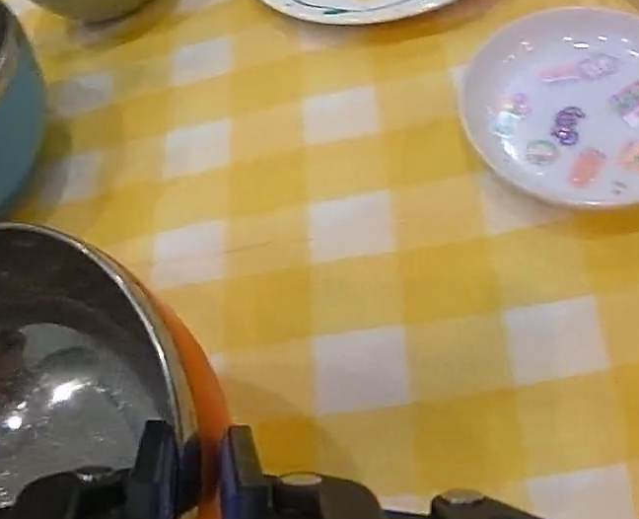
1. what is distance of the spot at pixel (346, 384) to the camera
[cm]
Estimated at 23.5 centimetres.
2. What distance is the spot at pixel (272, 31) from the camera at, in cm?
The spot at pixel (272, 31) sits about 33.5 centimetres away.
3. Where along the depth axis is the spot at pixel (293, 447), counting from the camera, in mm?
Somewhere near 227 millimetres.
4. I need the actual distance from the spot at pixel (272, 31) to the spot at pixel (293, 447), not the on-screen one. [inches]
It's about 7.8 inches.
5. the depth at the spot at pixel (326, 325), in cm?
That's 24.8 centimetres.
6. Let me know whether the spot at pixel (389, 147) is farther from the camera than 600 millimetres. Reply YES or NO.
NO.
